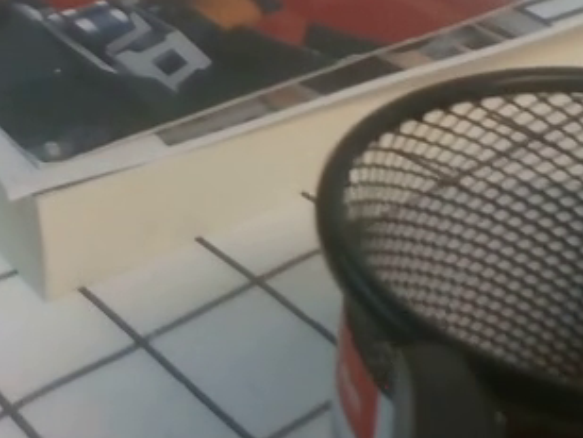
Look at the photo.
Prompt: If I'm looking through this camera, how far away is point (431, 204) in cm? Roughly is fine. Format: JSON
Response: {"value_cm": 22}

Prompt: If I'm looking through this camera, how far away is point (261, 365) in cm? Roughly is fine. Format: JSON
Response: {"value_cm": 29}

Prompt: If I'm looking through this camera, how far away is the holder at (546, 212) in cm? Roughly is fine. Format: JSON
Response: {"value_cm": 23}

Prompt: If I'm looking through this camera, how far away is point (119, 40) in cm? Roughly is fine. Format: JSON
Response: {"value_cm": 36}

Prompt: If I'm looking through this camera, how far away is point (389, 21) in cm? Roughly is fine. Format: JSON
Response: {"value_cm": 37}

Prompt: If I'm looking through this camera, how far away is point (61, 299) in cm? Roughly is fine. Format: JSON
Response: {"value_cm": 31}

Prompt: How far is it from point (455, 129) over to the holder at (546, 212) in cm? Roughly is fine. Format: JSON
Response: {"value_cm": 3}

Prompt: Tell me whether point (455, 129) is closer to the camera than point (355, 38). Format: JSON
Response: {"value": true}

